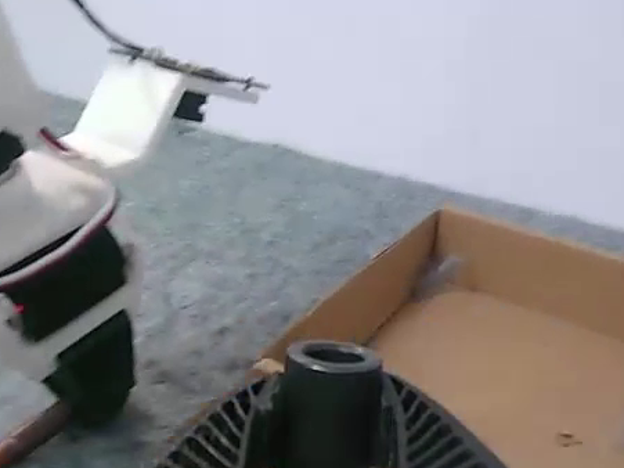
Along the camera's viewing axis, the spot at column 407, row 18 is 0.380 meters out.
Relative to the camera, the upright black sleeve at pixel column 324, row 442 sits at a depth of 0.111 meters.
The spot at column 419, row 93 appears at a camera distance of 0.397 meters.
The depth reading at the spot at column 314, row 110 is 0.435 meters.
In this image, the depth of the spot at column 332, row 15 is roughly 0.402 meters.
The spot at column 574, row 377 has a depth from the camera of 0.251 meters.
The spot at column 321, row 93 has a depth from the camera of 0.428 meters.
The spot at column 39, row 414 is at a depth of 0.228 meters.
